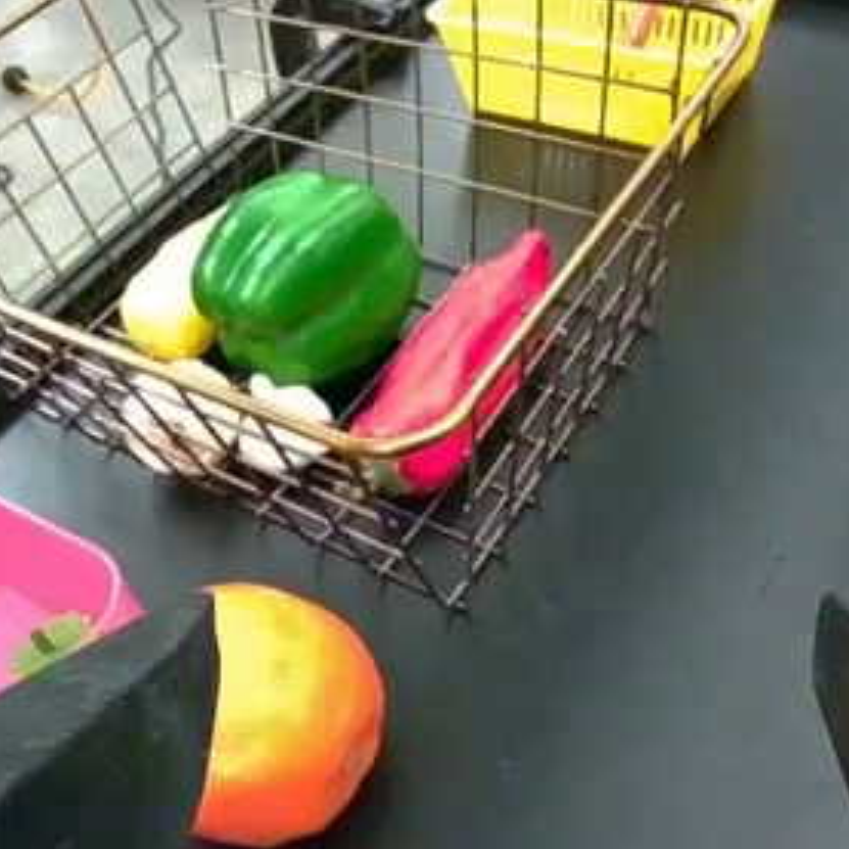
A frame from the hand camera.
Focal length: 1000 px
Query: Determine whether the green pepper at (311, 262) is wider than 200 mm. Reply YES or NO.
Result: NO
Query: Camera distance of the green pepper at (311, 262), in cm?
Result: 36.8 cm
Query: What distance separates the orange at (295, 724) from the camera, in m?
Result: 0.257 m
